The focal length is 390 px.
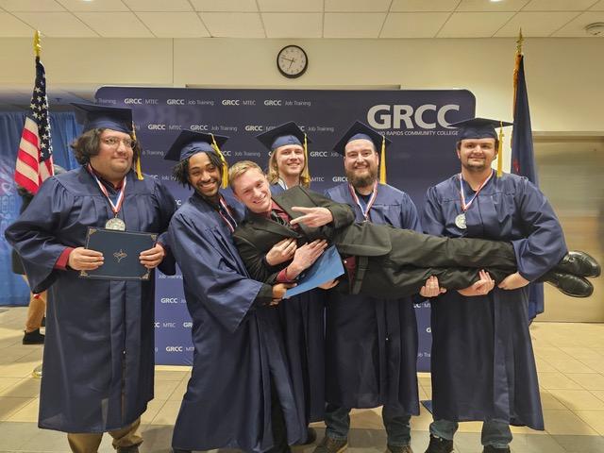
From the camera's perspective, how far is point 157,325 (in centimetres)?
353

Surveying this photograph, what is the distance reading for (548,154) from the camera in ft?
15.9

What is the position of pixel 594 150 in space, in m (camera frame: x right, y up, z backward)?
(3.60, 0.94, -4.85)

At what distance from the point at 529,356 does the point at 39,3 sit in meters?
4.93

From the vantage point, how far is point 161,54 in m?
4.42

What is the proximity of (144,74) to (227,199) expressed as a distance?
313 centimetres

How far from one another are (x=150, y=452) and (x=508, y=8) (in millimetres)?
4713

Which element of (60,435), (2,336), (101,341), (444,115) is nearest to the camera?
(101,341)

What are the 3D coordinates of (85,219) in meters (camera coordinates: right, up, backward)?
(-0.99, 0.03, -1.80)

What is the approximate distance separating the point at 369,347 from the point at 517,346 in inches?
28.8

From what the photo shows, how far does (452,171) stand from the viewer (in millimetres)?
3357

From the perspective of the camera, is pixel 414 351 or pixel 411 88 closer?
pixel 414 351

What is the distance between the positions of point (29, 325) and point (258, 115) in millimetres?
3234

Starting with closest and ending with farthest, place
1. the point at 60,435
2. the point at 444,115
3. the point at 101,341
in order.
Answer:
1. the point at 101,341
2. the point at 60,435
3. the point at 444,115

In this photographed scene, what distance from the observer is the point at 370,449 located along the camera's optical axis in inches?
90.9

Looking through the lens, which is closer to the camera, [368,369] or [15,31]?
[368,369]

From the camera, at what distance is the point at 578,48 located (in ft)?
14.5

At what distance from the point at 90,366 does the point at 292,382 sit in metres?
0.93

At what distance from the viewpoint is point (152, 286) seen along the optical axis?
2.06 metres

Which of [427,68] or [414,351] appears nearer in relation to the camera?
[414,351]

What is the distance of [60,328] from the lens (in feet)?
5.94

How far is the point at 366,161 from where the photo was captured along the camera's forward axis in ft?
6.91

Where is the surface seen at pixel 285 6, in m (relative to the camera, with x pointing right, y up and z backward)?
(-0.16, 2.11, -3.77)
